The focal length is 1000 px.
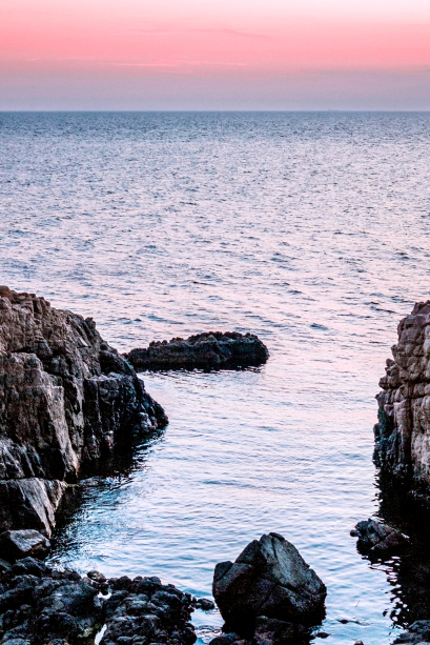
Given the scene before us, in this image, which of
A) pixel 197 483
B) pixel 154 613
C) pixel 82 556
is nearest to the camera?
pixel 154 613

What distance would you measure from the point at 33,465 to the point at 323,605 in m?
14.5

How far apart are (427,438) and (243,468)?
391 inches

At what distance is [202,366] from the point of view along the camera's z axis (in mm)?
65270

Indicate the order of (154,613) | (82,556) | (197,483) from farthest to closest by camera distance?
(197,483), (82,556), (154,613)

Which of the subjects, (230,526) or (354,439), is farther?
(354,439)

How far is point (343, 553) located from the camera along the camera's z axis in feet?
126

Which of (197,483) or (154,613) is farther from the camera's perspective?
(197,483)

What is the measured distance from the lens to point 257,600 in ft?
107

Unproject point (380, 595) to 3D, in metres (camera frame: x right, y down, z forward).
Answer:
(5.82, 9.61, 35.03)

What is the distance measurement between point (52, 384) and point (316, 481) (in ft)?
41.8

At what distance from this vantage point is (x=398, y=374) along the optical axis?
44562 millimetres

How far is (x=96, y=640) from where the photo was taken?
3118 cm

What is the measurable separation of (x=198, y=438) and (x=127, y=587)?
18180 millimetres

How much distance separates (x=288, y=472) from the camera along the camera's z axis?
46.4 m

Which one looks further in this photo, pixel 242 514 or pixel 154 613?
pixel 242 514

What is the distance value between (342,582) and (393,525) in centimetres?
578

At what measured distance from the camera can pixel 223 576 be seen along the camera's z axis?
110ft

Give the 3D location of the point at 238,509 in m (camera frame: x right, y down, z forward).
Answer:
(0.98, 7.92, 42.20)

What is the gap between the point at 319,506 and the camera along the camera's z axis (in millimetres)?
42723

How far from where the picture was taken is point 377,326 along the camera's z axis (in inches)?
2942

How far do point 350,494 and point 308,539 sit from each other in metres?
5.33

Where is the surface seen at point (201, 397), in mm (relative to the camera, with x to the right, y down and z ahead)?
(-804, 4427, 59215)
